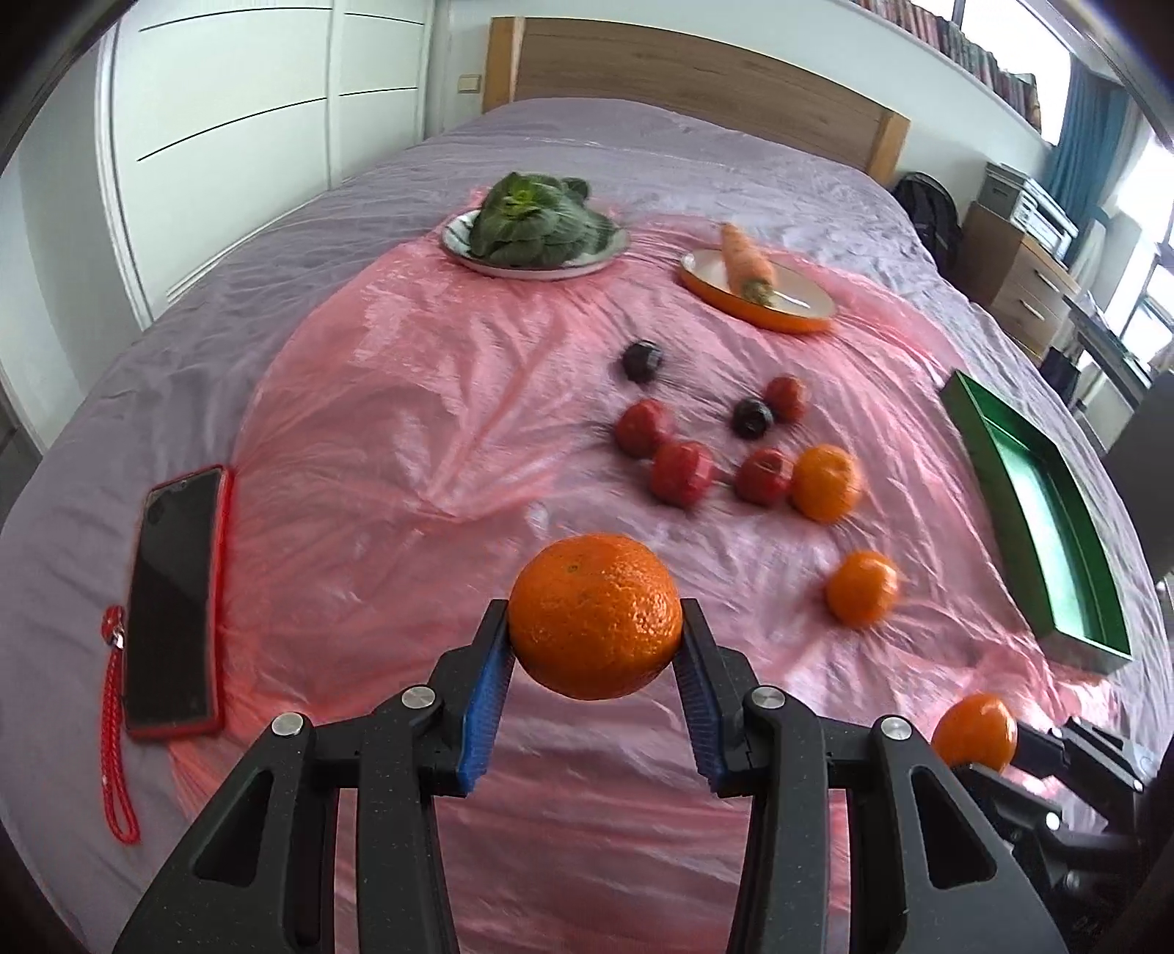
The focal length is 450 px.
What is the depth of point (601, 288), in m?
0.355
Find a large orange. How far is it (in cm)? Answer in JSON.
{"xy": [593, 614], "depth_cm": 9.4}
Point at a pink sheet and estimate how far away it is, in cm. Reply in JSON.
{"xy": [425, 435], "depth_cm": 22.1}
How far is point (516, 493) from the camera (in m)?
0.209
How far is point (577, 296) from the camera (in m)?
0.340
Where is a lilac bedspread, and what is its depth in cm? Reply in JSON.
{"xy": [679, 157], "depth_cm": 88.1}
